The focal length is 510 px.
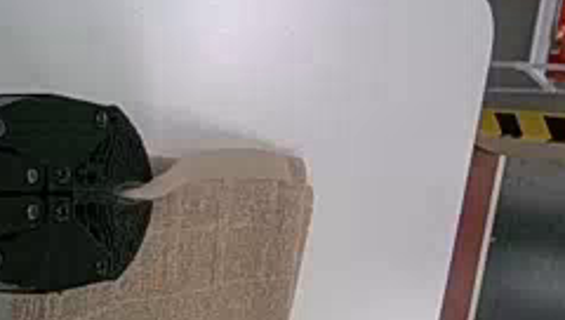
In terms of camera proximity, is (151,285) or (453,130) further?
(453,130)

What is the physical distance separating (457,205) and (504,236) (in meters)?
2.925

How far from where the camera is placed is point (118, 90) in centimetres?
22.9

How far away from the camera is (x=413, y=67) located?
1.285 ft

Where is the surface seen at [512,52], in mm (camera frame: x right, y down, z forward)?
(903, -421, 1962)

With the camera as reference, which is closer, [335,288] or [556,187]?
[335,288]

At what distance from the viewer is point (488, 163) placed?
8.867ft

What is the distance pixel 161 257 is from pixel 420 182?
249mm

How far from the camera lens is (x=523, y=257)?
3460 millimetres

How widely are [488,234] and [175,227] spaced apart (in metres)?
2.909

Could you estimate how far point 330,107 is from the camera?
12.95 inches

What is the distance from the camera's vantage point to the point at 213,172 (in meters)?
0.256

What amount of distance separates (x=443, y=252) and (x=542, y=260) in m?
3.902

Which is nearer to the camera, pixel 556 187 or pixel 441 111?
pixel 441 111

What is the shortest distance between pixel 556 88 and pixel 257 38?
1770mm

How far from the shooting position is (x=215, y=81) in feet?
0.867

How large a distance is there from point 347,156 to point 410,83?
3.61 inches

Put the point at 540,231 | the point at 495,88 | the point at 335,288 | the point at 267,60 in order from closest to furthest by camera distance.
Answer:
the point at 267,60 < the point at 335,288 < the point at 495,88 < the point at 540,231

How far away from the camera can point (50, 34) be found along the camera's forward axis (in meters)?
0.207

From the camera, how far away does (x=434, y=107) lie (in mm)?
423

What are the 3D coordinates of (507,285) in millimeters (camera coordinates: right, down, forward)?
(1515, 847, 3273)

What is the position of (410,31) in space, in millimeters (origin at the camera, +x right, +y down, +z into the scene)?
(97, -96, 384)

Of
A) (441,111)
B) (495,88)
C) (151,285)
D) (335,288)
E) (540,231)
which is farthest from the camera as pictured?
(540,231)
